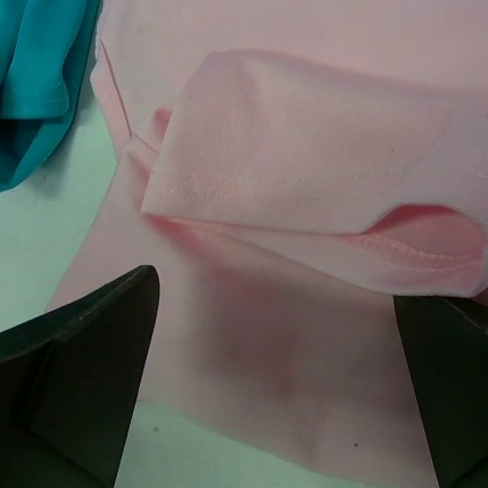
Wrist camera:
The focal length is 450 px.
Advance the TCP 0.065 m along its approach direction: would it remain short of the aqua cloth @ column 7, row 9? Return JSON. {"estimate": true}
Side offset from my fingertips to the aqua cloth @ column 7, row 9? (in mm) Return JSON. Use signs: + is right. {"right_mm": -134}
